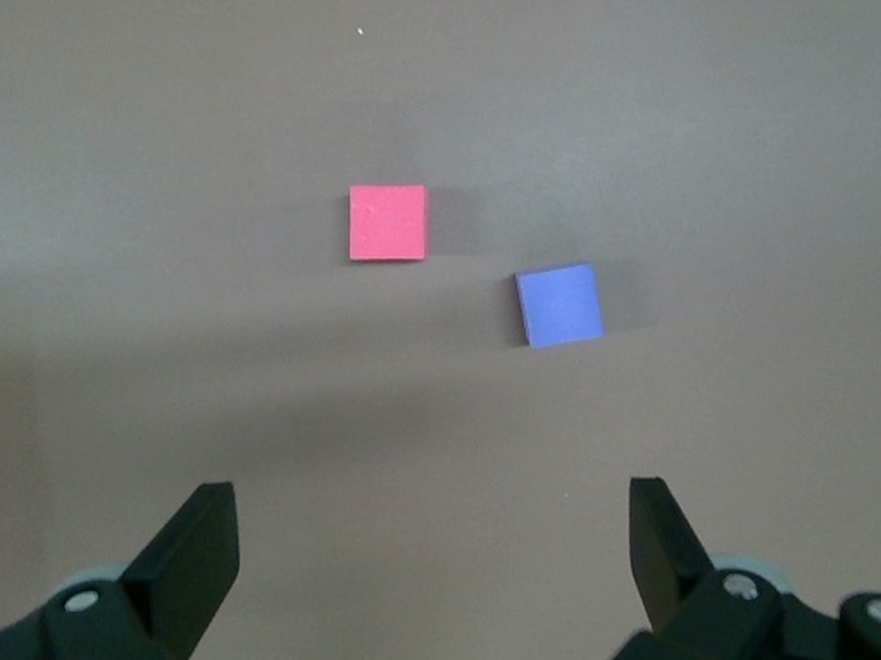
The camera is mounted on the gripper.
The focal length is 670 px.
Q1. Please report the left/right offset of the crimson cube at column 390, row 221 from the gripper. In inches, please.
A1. left by 2 inches

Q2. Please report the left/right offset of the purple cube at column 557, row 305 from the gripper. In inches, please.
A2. right by 3 inches

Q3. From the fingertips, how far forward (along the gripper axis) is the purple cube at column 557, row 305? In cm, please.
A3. 37 centimeters

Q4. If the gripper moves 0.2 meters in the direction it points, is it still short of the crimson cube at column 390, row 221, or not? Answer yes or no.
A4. yes

